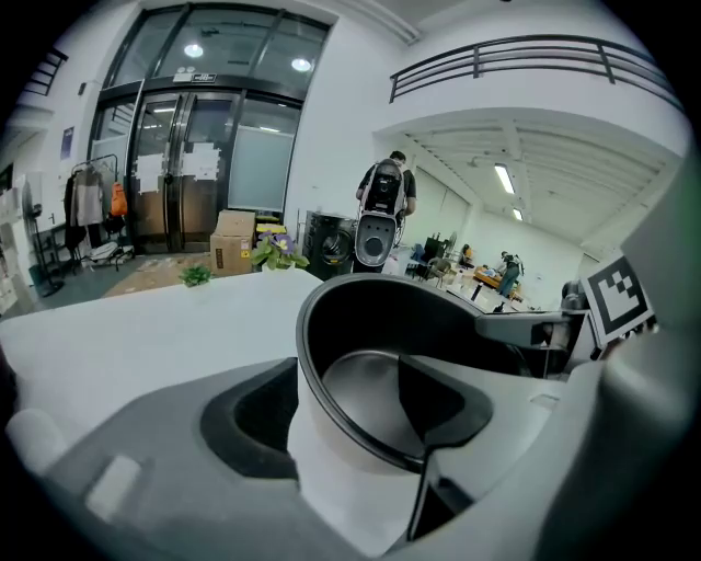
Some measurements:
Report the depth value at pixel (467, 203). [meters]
4.54 m or so.
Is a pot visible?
Yes.
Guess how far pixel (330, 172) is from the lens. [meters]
Around 2.32 m.
